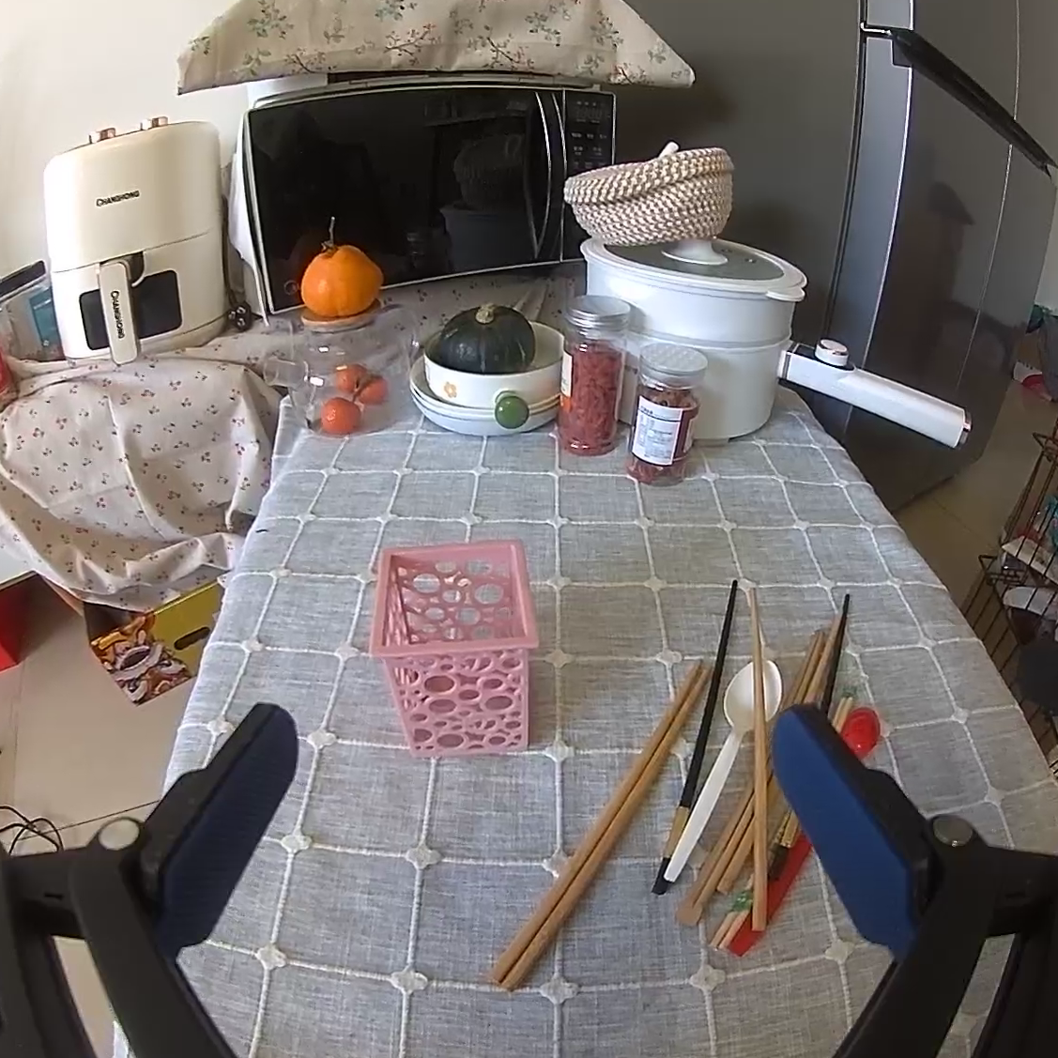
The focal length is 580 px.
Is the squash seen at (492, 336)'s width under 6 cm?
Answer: no
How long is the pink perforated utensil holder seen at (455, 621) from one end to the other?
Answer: Measured end to end, the pink perforated utensil holder seen at (455, 621) is approximately 11.7 cm.
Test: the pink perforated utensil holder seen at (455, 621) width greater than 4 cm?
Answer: yes
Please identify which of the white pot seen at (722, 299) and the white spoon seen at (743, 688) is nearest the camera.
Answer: Looking at the white pot seen at (722, 299) and the white spoon seen at (743, 688), the camera sits closer to the white spoon.
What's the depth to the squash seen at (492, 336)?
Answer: The estimated depth of the squash seen at (492, 336) from the camera is 53.6 cm.
